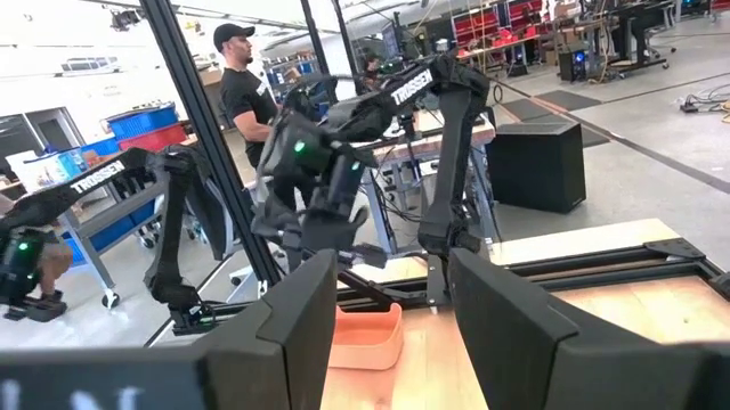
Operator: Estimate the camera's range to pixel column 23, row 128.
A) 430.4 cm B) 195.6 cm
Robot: A
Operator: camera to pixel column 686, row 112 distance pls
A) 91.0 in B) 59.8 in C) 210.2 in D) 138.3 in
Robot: D
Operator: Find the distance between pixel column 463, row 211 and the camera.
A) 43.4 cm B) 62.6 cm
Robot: B
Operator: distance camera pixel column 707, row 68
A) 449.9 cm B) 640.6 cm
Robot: A
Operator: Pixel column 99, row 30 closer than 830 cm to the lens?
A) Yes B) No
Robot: A
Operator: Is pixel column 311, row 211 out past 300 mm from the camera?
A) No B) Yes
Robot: B
